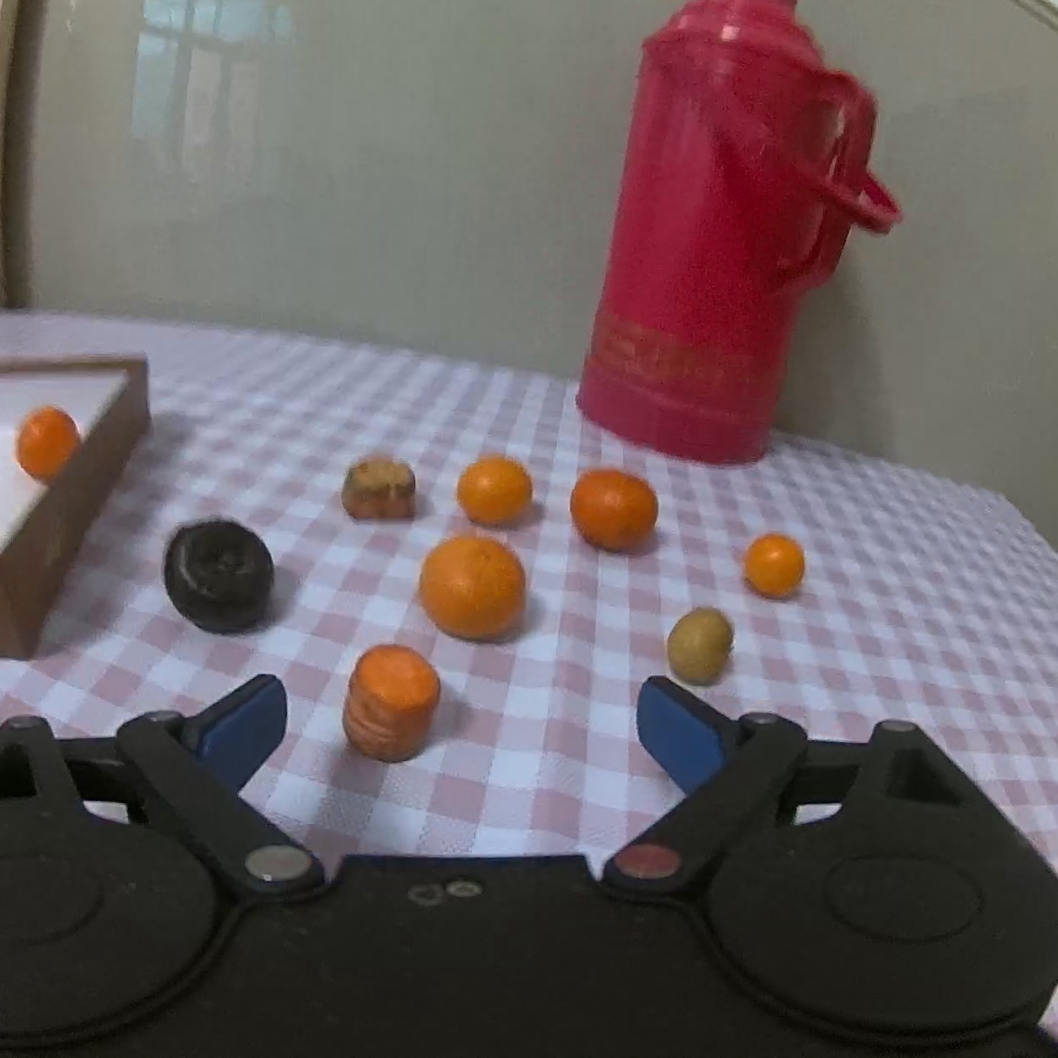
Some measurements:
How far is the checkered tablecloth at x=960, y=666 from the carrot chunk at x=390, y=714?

~28.4 centimetres

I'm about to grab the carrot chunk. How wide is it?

~2.7 centimetres

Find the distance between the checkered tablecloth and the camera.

~24.1 centimetres

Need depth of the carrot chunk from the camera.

~17.0 centimetres

